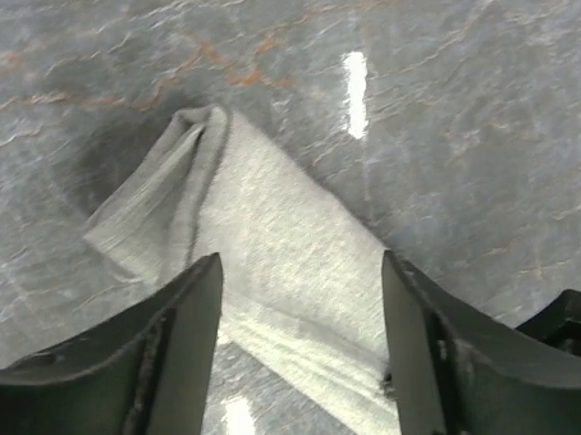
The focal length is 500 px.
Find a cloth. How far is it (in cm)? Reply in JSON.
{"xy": [215, 188], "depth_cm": 20.8}
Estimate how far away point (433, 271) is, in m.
0.319
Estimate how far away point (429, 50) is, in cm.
27.6
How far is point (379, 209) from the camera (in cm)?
28.6
